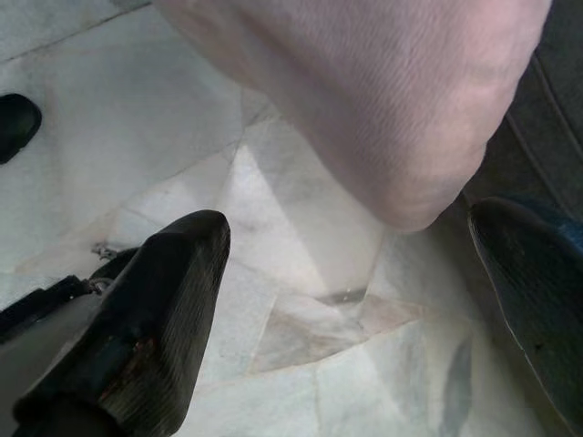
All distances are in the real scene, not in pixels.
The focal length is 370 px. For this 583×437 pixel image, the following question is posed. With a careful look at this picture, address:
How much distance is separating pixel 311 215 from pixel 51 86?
1.550 ft

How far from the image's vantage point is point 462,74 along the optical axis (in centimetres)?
9.1

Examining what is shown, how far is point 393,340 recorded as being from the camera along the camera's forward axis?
748 mm

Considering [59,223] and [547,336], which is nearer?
[547,336]

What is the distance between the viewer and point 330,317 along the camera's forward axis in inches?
27.54

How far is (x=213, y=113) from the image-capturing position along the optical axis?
0.62 m

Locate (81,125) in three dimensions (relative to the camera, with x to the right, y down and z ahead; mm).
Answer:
(-332, -144, 571)

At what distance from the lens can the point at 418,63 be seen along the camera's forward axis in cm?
9.0

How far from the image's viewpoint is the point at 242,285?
25.21 inches

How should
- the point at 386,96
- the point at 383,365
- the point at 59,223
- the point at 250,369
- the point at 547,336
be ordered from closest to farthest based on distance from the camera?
the point at 547,336 → the point at 386,96 → the point at 59,223 → the point at 250,369 → the point at 383,365

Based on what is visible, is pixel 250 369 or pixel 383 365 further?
pixel 383 365

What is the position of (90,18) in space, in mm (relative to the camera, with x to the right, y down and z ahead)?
(-321, -318, 577)

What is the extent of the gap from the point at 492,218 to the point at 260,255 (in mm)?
571

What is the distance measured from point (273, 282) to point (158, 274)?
0.60 m

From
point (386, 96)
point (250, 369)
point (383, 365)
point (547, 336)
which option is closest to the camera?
point (547, 336)

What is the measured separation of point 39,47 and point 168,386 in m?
0.68

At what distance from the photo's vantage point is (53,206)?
56.4cm

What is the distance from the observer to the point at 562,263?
6.6 centimetres

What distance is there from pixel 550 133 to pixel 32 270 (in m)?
0.71

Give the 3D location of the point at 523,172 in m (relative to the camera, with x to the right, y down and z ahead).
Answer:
(0.251, -0.046, 0.383)

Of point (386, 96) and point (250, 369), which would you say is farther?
point (250, 369)

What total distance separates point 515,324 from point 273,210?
22.71 inches

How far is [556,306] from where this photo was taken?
0.224 ft
